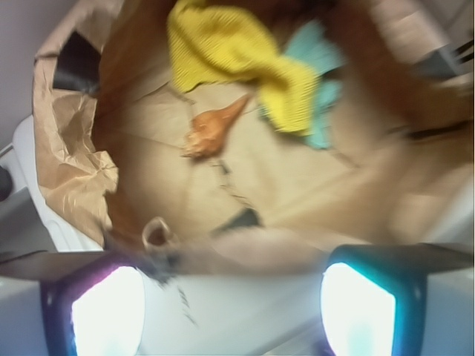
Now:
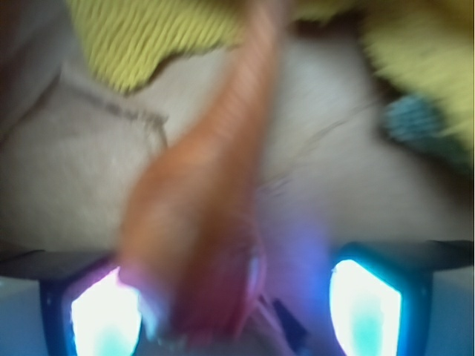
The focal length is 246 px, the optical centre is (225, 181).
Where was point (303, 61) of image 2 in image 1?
[241, 91]
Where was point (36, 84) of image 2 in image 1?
[154, 84]
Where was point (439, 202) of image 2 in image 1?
[276, 139]
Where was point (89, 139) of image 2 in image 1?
[170, 105]
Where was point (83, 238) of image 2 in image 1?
[163, 135]
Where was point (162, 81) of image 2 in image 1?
[196, 91]
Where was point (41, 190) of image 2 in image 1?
[150, 118]
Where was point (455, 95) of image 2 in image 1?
[273, 104]
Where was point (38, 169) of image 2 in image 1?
[150, 112]
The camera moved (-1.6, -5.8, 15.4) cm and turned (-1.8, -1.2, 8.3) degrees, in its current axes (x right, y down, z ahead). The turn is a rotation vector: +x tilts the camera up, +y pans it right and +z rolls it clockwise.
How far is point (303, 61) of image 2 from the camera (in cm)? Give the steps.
Match in image 1: (241, 91)
Lens distortion: small
With the camera's turn undone = (241, 91) rotated by (1.8, 1.2, -8.3) degrees = (232, 80)
Disparity in x = 232 − 303 = -71 px
Pixels from centre = 232 − 225 = 7 px
Depth = (focal length × move right − pixels from centre × move ahead) / disparity = (246 × (-1.6) − 7 × 15.4) / (-71) = (-393.6 − 107.8) / (-71) = -501.4 / (-71) = 7.1 cm
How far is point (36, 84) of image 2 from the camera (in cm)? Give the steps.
Match in image 1: (154, 84)
Lens distortion: too large to triangulate
Depth by eye ≈ 7.1 cm
